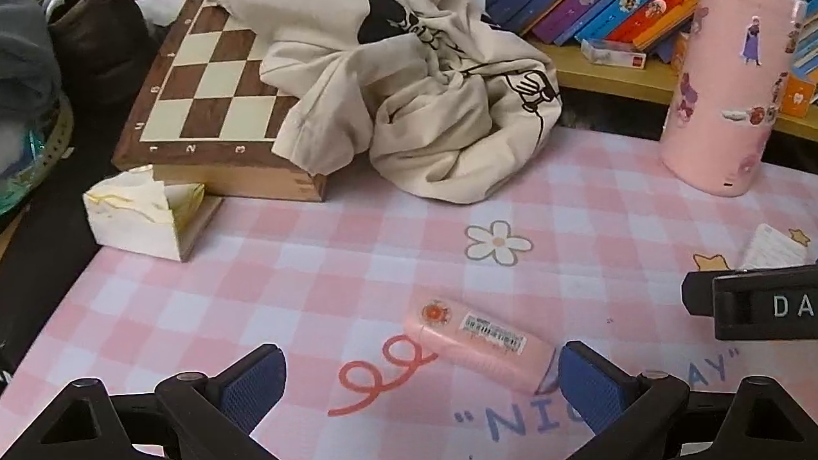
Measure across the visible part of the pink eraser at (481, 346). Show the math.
True size ≈ 2.5 cm
Edge pixels: (472, 369), (495, 317)
Size in pixels = √((495 − 472)² + (369 − 317)²) = 57 px
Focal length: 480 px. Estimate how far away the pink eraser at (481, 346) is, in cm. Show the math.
Depth = focal length × true size / size in pixels = 480 × 2.5 / 57 = 21.1 cm
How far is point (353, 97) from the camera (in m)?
0.244
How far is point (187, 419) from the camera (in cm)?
7.6
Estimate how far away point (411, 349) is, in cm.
22.0
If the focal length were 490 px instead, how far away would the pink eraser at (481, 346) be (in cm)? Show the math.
Depth = focal length × true size / size in pixels = 490 × 2.5 / 57 = 21.5 cm
